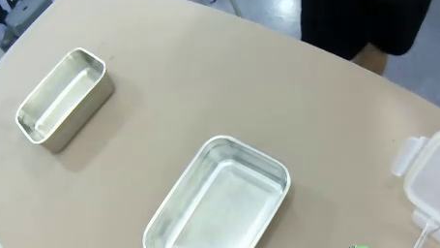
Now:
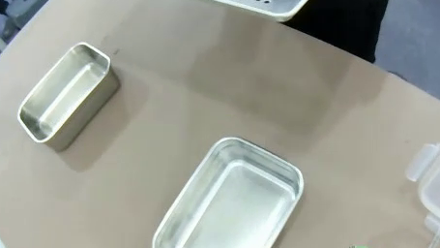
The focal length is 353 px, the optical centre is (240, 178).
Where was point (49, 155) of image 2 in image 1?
[45, 157]
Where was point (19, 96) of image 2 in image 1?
[17, 100]
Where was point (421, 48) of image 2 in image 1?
[414, 56]
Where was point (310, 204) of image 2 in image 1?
[298, 201]
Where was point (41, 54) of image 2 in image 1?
[39, 60]
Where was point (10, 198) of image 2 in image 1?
[6, 198]
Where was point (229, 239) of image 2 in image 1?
[219, 236]
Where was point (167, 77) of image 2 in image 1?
[160, 81]
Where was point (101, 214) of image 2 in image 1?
[94, 213]
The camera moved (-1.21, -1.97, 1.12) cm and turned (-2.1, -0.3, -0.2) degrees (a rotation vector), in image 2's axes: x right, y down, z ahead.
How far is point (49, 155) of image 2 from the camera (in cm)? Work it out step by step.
In image 1: (45, 157)
Lens distortion: too large to triangulate
Depth: about 56.0 cm
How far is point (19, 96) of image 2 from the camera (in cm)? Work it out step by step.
In image 1: (17, 100)
Lens distortion: too large to triangulate
Depth: about 63.2 cm
